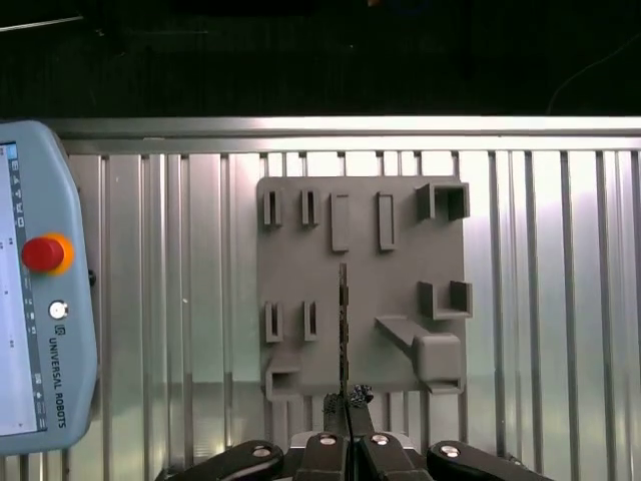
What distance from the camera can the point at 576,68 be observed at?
1281 millimetres

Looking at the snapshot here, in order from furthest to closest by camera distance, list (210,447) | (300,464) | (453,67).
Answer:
(453,67)
(210,447)
(300,464)

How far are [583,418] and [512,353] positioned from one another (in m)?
0.10

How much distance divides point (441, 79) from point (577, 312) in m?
1.02

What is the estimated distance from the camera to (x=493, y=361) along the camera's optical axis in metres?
0.41

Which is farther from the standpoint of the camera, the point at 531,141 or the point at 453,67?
the point at 453,67

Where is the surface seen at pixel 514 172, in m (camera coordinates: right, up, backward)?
(0.206, 0.077, -0.416)

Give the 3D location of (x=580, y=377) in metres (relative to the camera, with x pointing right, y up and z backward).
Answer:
(0.275, -0.138, -0.413)

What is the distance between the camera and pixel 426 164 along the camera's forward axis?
41.0 centimetres

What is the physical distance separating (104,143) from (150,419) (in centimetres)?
27.9

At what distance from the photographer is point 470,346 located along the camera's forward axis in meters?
0.41

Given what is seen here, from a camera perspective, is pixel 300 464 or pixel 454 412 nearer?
pixel 300 464

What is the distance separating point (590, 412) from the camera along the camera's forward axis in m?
0.41

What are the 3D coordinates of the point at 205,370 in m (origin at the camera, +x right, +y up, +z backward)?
(-0.113, -0.124, -0.395)

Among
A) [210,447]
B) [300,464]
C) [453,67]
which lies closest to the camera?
[300,464]

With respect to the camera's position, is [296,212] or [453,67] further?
[453,67]

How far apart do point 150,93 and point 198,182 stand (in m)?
0.95

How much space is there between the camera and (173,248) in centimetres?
39.5

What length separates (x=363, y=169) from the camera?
0.41m

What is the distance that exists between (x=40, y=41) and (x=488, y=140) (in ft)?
4.41

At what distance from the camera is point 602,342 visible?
0.41 meters

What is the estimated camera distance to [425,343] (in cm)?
26.1

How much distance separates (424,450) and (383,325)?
5.77 inches
